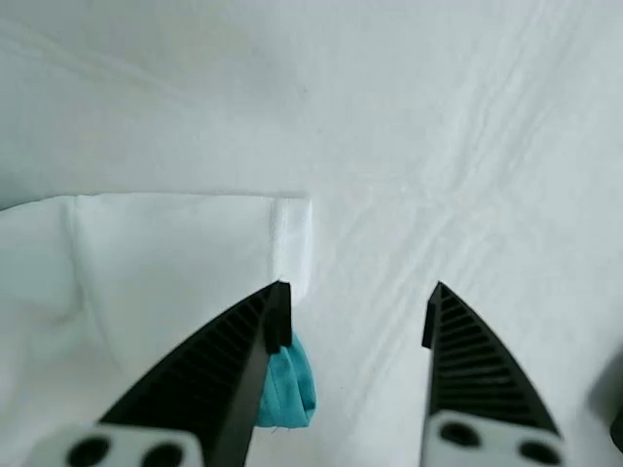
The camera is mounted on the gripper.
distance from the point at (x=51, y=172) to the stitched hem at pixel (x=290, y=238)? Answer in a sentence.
As the crow flies, the point at (x=51, y=172) to the stitched hem at pixel (x=290, y=238) is 115 millimeters.
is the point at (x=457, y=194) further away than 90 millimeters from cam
Yes
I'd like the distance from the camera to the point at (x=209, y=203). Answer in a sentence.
The distance from the camera to the point at (x=209, y=203) is 205 millimeters.
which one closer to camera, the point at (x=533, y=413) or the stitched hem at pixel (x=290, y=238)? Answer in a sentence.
Out of the point at (x=533, y=413) and the stitched hem at pixel (x=290, y=238), closest to the camera is the point at (x=533, y=413).
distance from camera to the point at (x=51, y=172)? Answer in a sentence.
In this image, the depth of the point at (x=51, y=172) is roughly 204 millimeters.
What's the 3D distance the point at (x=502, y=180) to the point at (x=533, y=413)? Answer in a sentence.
Measured in 3D, the distance from the point at (x=502, y=180) to the point at (x=533, y=413) is 139 millimeters.
